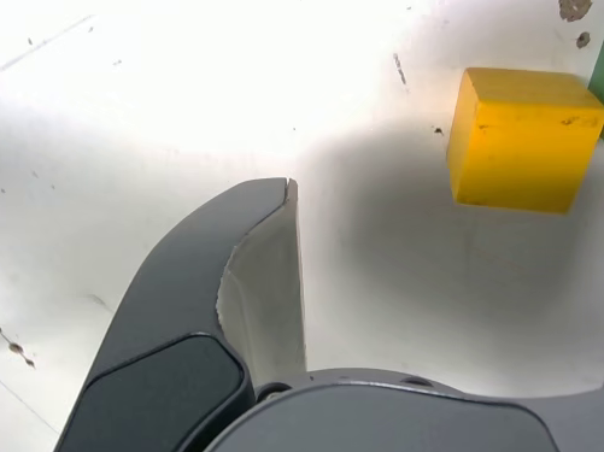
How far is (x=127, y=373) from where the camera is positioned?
0.070 meters

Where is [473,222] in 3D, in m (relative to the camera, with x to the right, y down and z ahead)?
(0.081, -0.002, 0.225)

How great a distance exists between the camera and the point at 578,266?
0.230 metres

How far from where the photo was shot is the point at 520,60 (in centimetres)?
18.2

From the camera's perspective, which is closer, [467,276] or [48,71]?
[48,71]

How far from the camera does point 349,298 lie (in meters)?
0.264

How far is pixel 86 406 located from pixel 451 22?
0.176 meters

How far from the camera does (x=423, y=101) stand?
19.7cm

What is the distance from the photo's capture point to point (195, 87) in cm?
20.9

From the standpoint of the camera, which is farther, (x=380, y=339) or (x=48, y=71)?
(x=380, y=339)

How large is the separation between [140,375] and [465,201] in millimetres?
140

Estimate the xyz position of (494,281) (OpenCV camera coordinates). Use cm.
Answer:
(9.9, 2.8, 24.2)

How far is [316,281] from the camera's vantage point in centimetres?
26.2

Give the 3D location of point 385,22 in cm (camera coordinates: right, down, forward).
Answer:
(3.2, -7.9, 18.2)

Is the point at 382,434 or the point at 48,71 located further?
the point at 48,71

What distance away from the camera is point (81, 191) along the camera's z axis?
25.1 cm

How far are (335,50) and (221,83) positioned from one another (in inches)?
2.06

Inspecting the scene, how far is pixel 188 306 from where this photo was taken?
0.261ft

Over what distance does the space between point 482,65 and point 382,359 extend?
0.585ft

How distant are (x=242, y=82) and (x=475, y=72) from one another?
9.5cm

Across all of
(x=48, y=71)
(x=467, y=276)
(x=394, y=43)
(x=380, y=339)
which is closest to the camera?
(x=394, y=43)

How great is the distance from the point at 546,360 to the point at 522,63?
171mm

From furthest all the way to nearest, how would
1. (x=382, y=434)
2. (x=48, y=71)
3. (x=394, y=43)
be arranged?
(x=48, y=71) → (x=394, y=43) → (x=382, y=434)
